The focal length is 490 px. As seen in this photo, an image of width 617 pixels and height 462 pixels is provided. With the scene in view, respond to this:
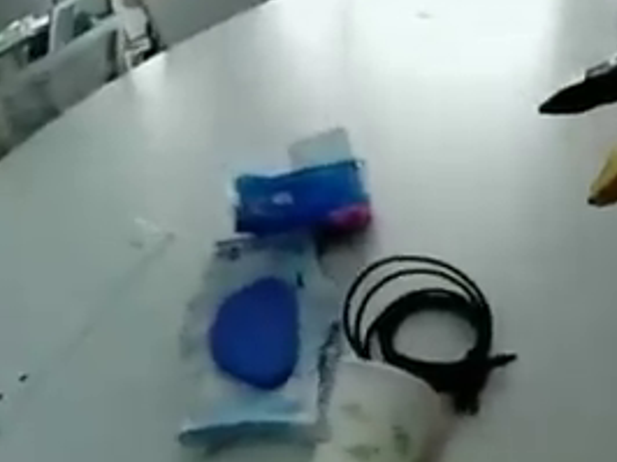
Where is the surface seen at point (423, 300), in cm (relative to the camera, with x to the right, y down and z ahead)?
(9.6, 5.9, 40.5)

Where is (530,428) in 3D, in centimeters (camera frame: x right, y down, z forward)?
(15.1, 13.9, 30.1)

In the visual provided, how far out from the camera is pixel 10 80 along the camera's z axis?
895 mm

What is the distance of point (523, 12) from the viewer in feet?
3.303

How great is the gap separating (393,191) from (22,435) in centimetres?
46.6

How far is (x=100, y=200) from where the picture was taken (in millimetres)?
669

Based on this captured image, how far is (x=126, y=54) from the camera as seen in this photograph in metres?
1.171

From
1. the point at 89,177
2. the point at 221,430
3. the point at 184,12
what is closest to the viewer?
the point at 221,430

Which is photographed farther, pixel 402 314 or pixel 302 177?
pixel 302 177

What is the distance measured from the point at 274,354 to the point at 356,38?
2.584 feet

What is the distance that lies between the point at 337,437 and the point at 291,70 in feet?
2.443

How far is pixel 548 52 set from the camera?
2.619 ft

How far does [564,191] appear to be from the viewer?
486 mm

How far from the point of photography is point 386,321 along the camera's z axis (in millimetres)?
396

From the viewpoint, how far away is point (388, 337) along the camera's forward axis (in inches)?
15.00

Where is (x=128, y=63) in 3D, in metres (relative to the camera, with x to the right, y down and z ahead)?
(-0.486, -0.434, 1.187)

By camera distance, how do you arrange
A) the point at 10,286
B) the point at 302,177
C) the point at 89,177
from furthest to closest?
the point at 89,177 → the point at 10,286 → the point at 302,177

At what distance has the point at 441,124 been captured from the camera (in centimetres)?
63.5

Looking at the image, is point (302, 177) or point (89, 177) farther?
point (89, 177)

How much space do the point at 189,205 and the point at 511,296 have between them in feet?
1.290

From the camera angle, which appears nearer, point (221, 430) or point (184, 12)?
point (221, 430)

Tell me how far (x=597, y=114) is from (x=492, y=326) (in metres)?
0.431

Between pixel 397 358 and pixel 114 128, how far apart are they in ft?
2.397
